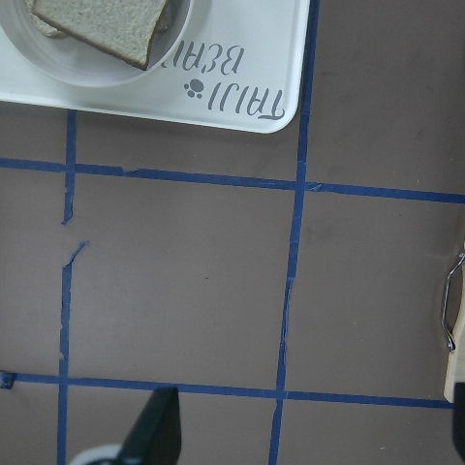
Query: In the tool frame, what is the left/right and up/down move toward the bread @ (119,26)?
Result: 16.3 centimetres left, 22.0 centimetres up.
Query: After a 10 centimetres push forward along its pointing axis, is the end effector still shy of the bread @ (119,26)? Return a boolean.
Result: True
